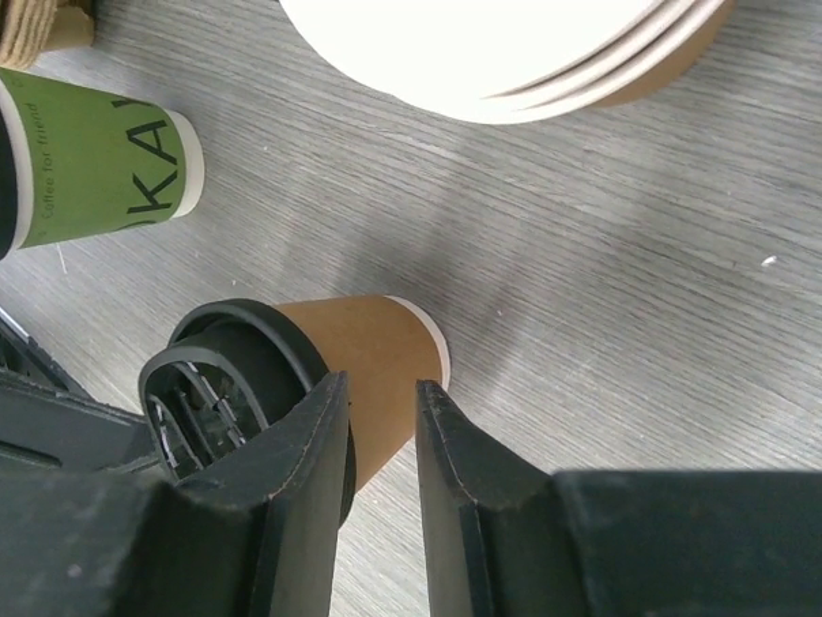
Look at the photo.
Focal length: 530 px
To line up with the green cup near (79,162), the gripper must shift left.
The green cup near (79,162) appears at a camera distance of 23.4 cm.
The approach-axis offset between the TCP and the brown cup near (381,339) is 4.0 cm.
